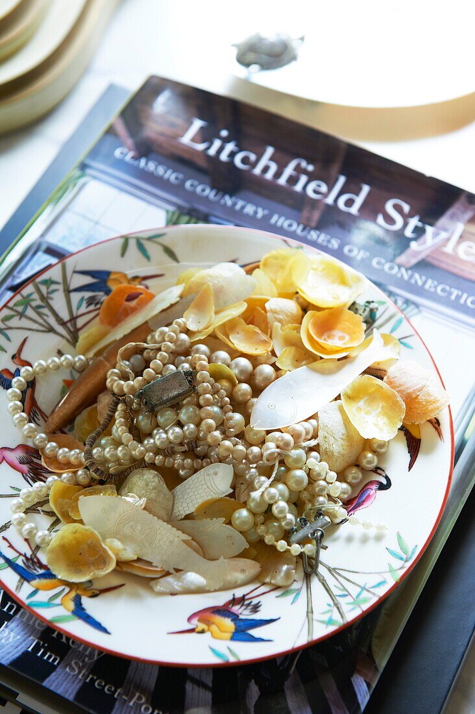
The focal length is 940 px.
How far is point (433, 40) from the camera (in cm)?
59.2
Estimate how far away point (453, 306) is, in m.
0.50
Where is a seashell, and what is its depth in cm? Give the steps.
Position in the image: (150, 537)
Edges: (80, 500), (225, 578)
Size in the image = √((225 - 80)² + (578 - 500)²) = 165 px
True size ≈ 6.7 cm
Distance = focal length · true size / size in the image = 940 · 6.7 / 165 = 38.2 cm
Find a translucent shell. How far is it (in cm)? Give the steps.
Position in the image: (137, 319)
Edges: (85, 356), (182, 286)
Size in the image = √((182 - 85)² + (356 - 286)²) = 120 px
True size ≈ 5.6 cm
Distance = focal length · true size / size in the image = 940 · 5.6 / 120 = 43.9 cm
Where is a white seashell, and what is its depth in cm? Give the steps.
Position in the image: (313, 387)
Edges: (250, 422), (385, 345)
Size in the image = √((385 - 250)² + (422 - 345)²) = 155 px
True size ≈ 6.8 cm
Distance = focal length · true size / size in the image = 940 · 6.8 / 155 = 41.2 cm
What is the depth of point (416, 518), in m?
0.39
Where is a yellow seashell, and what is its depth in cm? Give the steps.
Position in the image: (326, 280)
Edges: (292, 269), (361, 292)
Size in the image = √((361 - 292)² + (292 - 269)²) = 73 px
True size ≈ 3.4 cm
Distance = focal length · true size / size in the image = 940 · 3.4 / 73 = 43.8 cm
